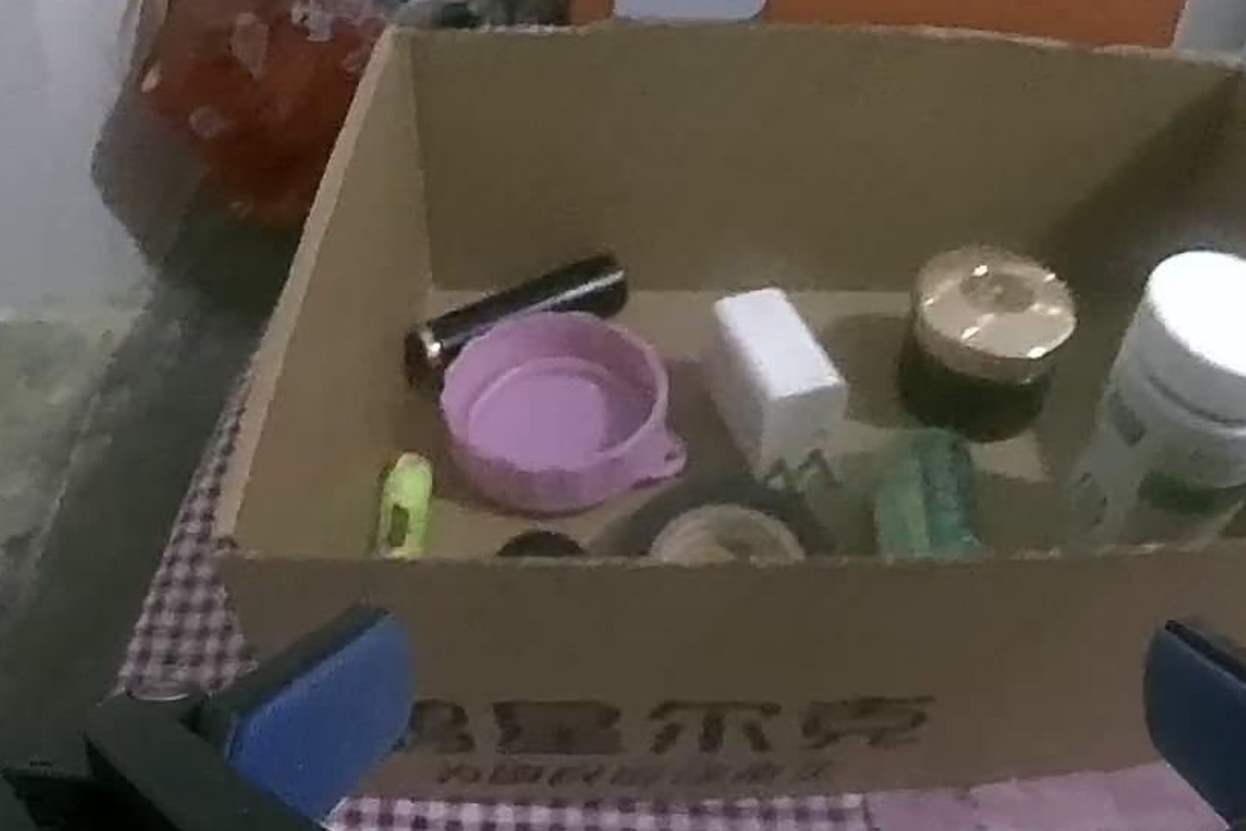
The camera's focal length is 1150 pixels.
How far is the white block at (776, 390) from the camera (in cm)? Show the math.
Physical size ≈ 5.6 cm
Edge pixels: (718, 298), (815, 452)
Size in the image = √((815 - 718)² + (452 - 298)²) = 182 px
Distance from the camera = focal length × physical size / size in the image = 1150 × 5.6 / 182 = 35.4 cm
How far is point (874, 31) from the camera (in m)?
0.37
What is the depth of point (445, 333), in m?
0.37
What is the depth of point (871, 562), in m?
0.21
